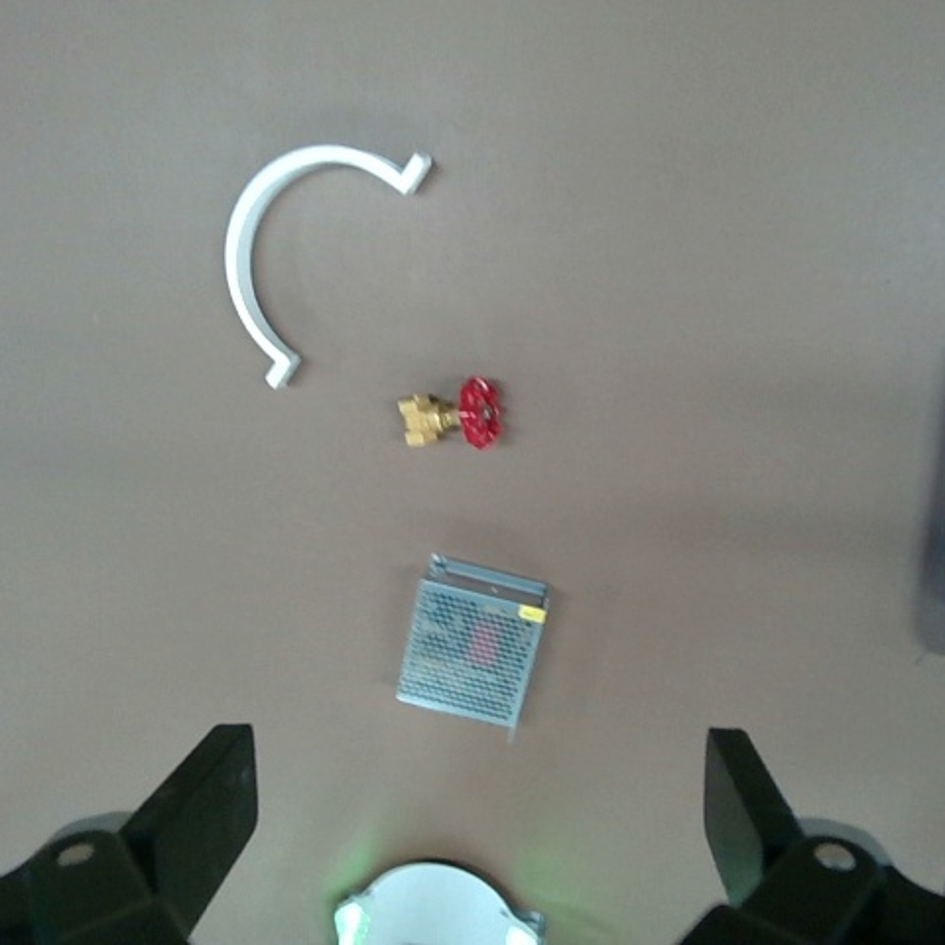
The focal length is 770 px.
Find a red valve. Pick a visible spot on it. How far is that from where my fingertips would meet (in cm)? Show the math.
Where the fingertips would meet: at (480, 769), depth ~ 16.4 cm
Red valve: at (479, 394), depth ~ 54.5 cm
Ahead = object depth - fingertip depth = 54.5 - 16.4 = 38.1 cm
Right of the fingertips ~ -2.4 cm
Down from the fingertips ~ -12.4 cm
Straight-line distance = sqrt(ahead**2 + right**2 + down**2) = sqrt(38.1**2 + (-2.4)**2 + (-12.4)**2) = 40.1 cm
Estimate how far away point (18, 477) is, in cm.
63.2
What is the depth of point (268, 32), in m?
0.523
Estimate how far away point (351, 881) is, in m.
0.719
